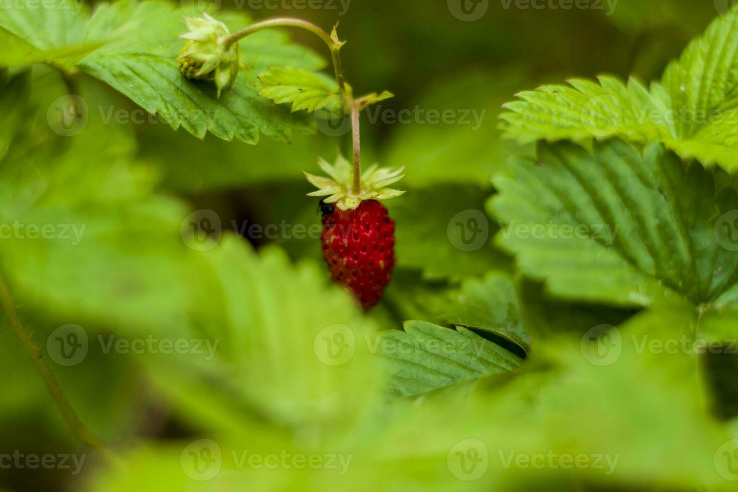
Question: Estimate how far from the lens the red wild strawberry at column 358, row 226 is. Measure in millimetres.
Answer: 120

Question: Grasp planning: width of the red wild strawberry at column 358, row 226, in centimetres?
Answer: 0.9

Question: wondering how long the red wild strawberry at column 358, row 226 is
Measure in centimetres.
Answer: 1.9

